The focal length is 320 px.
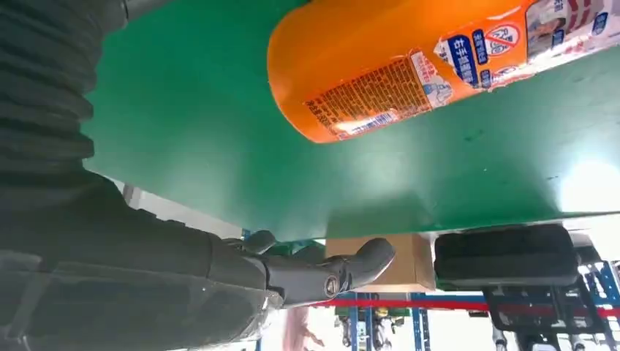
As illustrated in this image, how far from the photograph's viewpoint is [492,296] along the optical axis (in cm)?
161.9

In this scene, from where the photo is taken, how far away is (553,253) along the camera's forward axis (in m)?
0.585

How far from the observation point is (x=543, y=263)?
588mm

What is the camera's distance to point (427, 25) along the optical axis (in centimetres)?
14.0

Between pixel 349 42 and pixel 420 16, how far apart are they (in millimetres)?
34

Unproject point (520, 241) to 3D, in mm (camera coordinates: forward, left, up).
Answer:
(614, -414, -125)

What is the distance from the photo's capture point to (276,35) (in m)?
0.184

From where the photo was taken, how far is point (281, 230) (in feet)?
2.403

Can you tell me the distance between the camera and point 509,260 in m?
0.612

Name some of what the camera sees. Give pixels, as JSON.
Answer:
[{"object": "orange bottle", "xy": [409, 66]}]

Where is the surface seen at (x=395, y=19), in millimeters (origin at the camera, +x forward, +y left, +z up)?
(143, -39, 72)

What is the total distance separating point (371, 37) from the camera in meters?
0.150
